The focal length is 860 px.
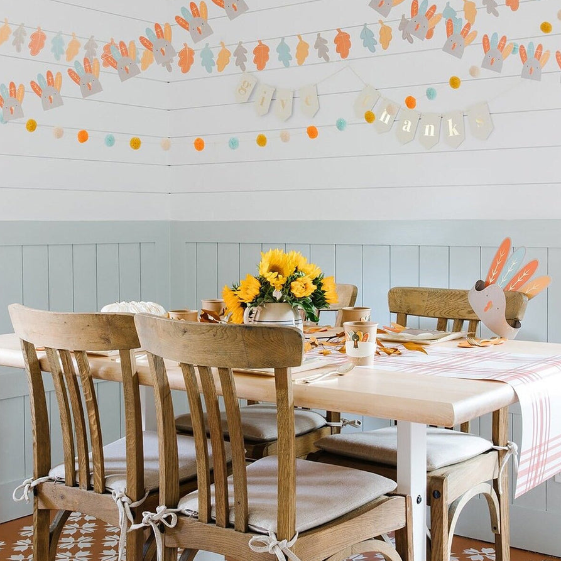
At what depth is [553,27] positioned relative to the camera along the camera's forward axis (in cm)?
282

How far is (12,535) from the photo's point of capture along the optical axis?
315 cm

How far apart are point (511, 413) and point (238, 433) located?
159cm

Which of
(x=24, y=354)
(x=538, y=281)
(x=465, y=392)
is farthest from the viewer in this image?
(x=538, y=281)

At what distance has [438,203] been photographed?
3125 mm

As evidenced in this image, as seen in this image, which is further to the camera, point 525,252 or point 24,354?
point 525,252

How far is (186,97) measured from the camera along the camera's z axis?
12.7 feet

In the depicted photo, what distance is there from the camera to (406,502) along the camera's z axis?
1917 mm

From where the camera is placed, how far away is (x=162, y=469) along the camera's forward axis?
6.23 feet

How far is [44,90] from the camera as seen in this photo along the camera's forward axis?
3413mm

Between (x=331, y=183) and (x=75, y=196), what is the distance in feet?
3.49

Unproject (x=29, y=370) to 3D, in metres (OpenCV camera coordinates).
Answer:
(-0.62, 0.22, 2.13)

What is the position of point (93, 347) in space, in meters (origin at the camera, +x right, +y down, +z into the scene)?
(-0.42, 0.15, 1.94)

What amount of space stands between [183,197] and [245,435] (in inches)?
66.6

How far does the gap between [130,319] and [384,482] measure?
0.68m

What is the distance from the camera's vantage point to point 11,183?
10.9 feet

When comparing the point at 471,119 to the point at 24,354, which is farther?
the point at 471,119

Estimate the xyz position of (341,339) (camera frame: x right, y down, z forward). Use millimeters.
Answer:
(170, 165, 2396)

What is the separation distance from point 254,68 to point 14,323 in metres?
1.85

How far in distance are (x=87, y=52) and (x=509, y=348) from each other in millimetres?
2208

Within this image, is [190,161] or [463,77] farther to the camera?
[190,161]

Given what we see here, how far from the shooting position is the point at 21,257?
334 centimetres

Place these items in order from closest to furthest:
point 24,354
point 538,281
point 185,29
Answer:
point 24,354
point 538,281
point 185,29
